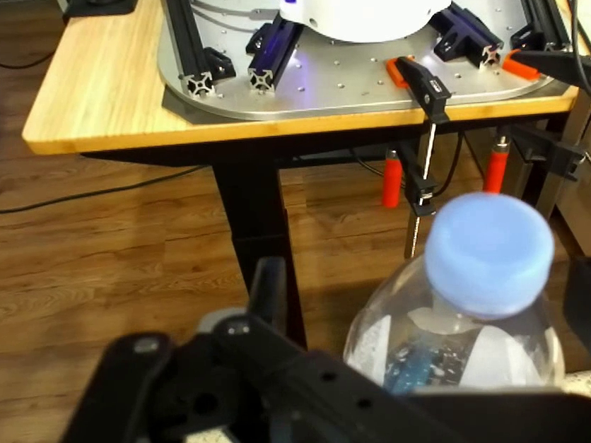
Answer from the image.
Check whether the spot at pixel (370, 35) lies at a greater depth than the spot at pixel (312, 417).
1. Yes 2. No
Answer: 1
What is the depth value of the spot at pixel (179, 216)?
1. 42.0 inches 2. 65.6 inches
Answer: 2
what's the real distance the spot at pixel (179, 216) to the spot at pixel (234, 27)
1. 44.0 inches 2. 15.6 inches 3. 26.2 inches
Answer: 1
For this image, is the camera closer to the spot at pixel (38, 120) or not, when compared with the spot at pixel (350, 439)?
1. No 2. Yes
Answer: 1
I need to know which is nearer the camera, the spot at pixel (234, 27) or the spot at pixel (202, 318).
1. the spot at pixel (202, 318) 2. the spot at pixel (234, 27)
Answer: 2
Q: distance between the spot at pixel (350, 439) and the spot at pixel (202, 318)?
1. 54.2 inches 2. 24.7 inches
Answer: 1
